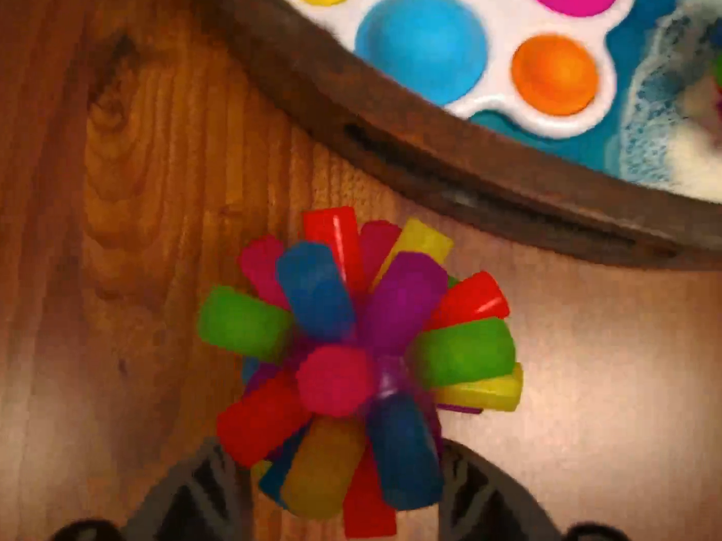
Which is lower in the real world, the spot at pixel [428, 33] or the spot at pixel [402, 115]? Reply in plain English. The spot at pixel [428, 33] is lower.
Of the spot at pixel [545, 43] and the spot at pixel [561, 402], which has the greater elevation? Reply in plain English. The spot at pixel [545, 43] is higher.
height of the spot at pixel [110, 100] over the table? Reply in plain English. It's 0.0 inches up.
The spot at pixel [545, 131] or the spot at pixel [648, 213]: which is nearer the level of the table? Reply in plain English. It's the spot at pixel [545, 131].
